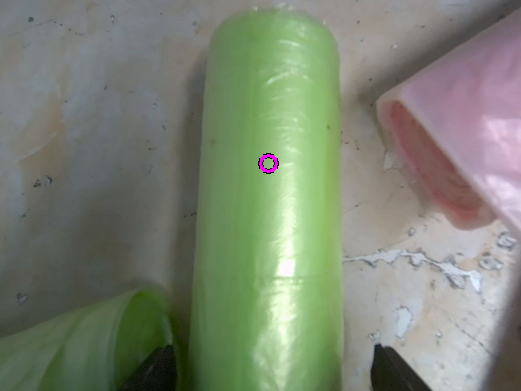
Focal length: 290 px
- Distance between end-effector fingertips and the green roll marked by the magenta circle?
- Estimated at 61 mm.
